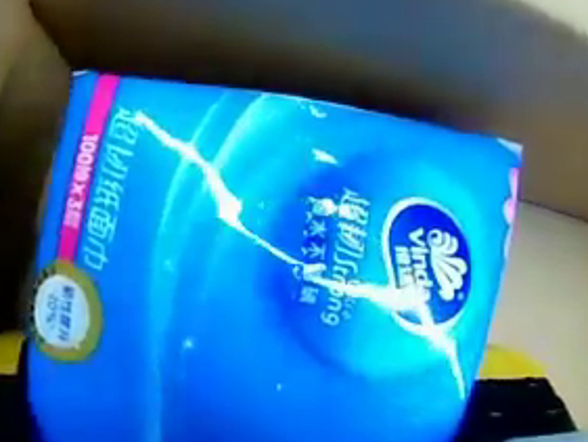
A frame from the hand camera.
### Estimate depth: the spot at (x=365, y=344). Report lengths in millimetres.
74 millimetres.

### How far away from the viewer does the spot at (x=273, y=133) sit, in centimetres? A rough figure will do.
7 centimetres.

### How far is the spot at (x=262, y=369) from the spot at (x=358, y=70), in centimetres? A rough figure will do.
6 centimetres.

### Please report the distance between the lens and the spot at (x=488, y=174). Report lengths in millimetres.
79 millimetres.

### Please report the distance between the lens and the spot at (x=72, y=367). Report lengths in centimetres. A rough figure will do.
7 centimetres.

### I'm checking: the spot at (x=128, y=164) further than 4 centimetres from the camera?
Yes.

